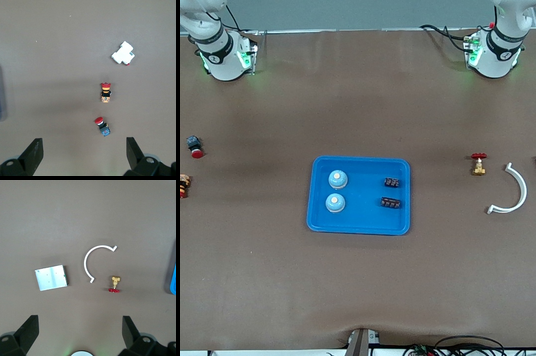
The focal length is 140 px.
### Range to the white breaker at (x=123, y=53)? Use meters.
0.523

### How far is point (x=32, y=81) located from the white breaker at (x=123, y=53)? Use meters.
0.385

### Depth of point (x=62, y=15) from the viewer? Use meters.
0.549

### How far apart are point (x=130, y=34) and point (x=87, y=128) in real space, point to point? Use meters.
0.425

